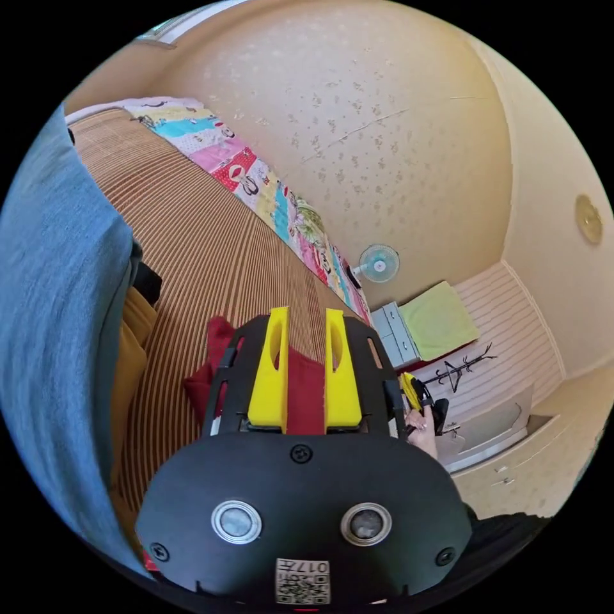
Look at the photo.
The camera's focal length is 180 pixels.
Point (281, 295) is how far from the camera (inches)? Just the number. 24
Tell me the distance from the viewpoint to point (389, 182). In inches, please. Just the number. 53
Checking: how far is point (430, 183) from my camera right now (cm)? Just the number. 130
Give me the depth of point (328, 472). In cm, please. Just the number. 4
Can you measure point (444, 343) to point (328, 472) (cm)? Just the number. 302
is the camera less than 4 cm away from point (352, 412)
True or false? false
